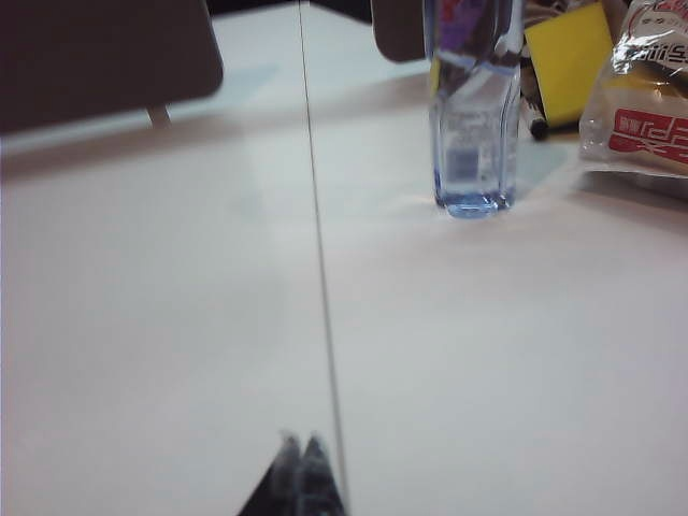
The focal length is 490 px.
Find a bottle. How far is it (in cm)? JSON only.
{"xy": [476, 40], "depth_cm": 29.4}
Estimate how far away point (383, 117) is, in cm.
56.7
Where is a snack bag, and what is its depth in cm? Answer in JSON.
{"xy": [634, 120], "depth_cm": 32.9}
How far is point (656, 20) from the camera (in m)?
0.326
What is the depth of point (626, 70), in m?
0.332
